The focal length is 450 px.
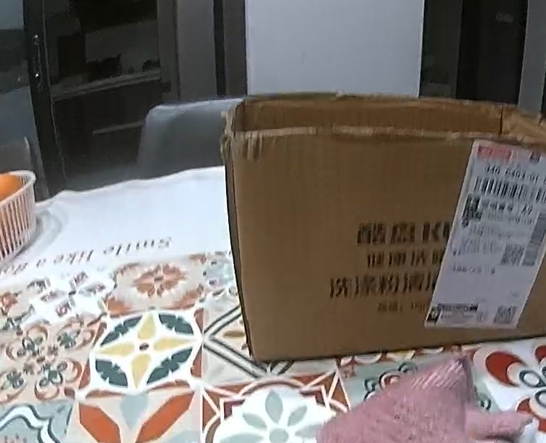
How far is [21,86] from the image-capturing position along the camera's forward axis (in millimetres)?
2853

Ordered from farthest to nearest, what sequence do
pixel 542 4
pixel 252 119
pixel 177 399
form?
pixel 542 4 → pixel 252 119 → pixel 177 399

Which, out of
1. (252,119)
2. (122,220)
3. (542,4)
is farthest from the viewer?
(542,4)

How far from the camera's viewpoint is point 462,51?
3253 mm

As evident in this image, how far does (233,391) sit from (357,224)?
0.418 ft

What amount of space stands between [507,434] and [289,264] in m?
0.147

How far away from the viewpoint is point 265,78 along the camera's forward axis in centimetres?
143.4

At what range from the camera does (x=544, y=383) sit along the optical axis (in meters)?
0.239

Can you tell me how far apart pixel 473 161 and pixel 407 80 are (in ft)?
4.483

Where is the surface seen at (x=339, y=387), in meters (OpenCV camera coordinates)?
(0.040, 0.101, 0.257)

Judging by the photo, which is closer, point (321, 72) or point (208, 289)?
point (208, 289)

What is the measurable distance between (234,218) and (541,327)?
0.755 feet

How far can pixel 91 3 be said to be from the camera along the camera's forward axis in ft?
10.337

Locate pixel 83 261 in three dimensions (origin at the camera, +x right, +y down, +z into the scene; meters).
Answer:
(-0.208, 0.033, 0.459)

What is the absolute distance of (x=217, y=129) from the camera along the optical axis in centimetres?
73.9

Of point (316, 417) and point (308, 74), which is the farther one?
point (308, 74)

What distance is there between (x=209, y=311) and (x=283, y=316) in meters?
0.100

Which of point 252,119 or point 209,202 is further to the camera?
point 209,202

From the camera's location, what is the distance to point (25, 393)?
0.272 m

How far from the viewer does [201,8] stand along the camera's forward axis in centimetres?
143.9

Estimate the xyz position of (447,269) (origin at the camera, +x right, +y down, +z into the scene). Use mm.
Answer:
(104, 27, 253)

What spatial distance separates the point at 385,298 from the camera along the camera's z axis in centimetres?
26.1

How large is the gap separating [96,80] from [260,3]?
238.9cm
